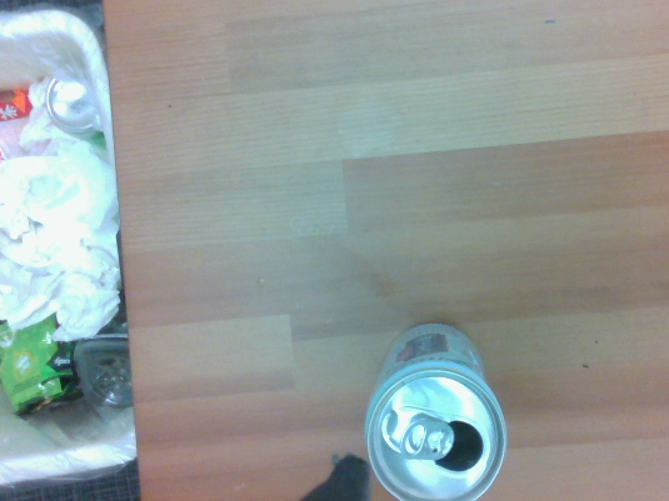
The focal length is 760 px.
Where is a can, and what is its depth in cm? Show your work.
Position in the image: (437, 429)
Endpoints: (368, 412), (500, 412)
Apparent size = 500 − 368 = 132 px
True size ≈ 5.2 cm
Depth = focal length × true size / apparent size = 760 × 5.2 / 132 = 29.9 cm
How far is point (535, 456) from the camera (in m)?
0.439
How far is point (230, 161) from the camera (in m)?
0.445
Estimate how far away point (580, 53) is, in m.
0.444
